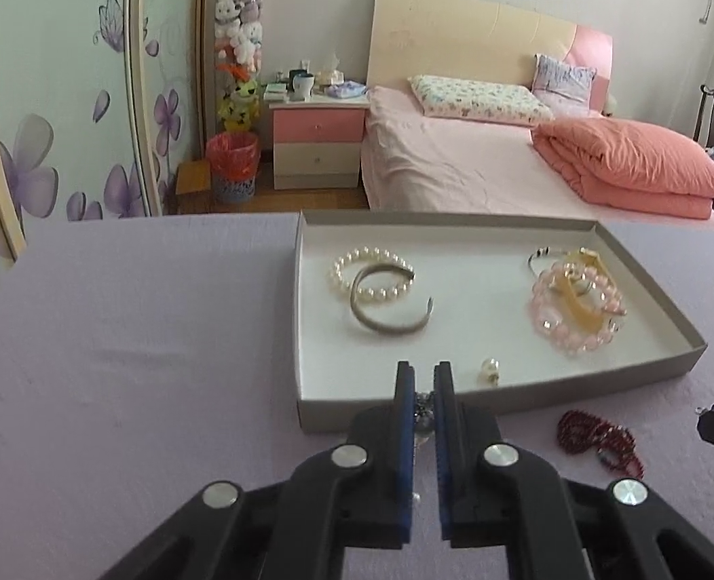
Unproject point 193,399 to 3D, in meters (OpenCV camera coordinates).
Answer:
(-0.111, 0.073, 0.257)

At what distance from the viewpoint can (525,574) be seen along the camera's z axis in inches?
1.78

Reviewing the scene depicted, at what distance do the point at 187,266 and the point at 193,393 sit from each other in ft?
0.47

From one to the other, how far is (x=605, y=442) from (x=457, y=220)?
0.25 m

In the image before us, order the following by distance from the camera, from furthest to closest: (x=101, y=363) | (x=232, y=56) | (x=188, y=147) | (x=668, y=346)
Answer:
(x=188, y=147), (x=232, y=56), (x=668, y=346), (x=101, y=363)

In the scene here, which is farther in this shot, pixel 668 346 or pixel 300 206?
pixel 300 206

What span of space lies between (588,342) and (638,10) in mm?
2835

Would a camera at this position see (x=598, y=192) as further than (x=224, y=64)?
No

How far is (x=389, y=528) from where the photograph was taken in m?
0.06

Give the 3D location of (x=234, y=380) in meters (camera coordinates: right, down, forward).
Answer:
(-0.085, 0.062, 0.272)

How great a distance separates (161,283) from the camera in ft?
1.12

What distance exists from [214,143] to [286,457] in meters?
1.88

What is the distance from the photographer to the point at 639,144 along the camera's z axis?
3.701 ft

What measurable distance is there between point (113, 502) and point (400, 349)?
0.23 metres

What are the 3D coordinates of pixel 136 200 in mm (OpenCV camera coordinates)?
(-803, -305, 1327)

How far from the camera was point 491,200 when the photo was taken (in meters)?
1.16

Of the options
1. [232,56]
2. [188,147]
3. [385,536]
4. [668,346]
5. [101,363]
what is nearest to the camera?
[385,536]

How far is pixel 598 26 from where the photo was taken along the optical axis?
1862mm

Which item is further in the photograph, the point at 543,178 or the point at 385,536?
the point at 543,178

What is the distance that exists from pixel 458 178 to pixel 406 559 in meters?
1.22

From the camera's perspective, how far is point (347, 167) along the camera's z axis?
1995 millimetres

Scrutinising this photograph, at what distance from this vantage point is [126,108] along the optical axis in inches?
45.00

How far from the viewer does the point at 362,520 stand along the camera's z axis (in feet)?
0.21
